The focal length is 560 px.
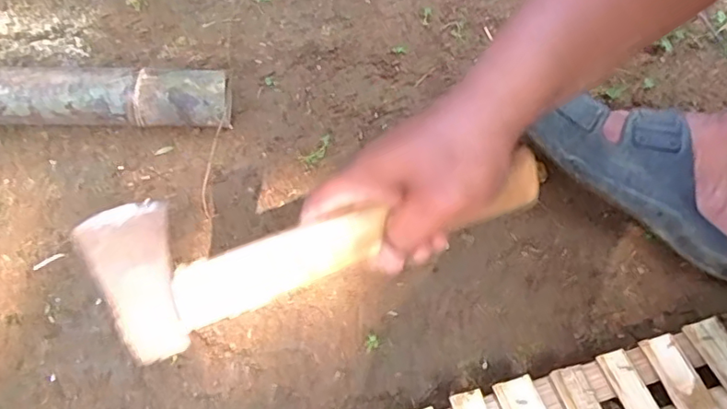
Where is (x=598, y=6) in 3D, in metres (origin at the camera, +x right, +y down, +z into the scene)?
(0.126, -0.106, 0.303)

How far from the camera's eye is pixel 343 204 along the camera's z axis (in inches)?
13.20

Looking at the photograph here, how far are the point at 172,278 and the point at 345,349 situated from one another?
170 mm

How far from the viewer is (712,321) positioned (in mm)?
458

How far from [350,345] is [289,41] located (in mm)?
382

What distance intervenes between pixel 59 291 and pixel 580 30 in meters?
0.42

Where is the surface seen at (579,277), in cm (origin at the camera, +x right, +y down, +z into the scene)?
(19.4, 6.6, 50.7)

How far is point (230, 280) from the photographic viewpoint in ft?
1.08

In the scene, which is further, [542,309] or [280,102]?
[280,102]

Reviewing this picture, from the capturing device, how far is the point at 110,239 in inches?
11.73

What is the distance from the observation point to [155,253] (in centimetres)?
30.9

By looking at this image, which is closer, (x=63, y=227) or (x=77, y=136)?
(x=63, y=227)

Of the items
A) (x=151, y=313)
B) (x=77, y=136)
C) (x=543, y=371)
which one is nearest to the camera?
(x=151, y=313)

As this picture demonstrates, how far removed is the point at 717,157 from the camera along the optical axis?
0.47 m

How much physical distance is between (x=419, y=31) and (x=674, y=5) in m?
0.43

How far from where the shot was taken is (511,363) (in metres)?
0.45

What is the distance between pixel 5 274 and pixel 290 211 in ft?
0.78

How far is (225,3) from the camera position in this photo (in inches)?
27.86

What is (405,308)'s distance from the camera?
0.47 metres

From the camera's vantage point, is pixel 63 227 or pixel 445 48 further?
pixel 445 48

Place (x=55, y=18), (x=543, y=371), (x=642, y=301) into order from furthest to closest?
(x=55, y=18), (x=642, y=301), (x=543, y=371)

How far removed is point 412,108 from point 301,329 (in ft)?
0.94

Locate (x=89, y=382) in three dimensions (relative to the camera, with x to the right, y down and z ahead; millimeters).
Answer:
(-200, 130, 412)
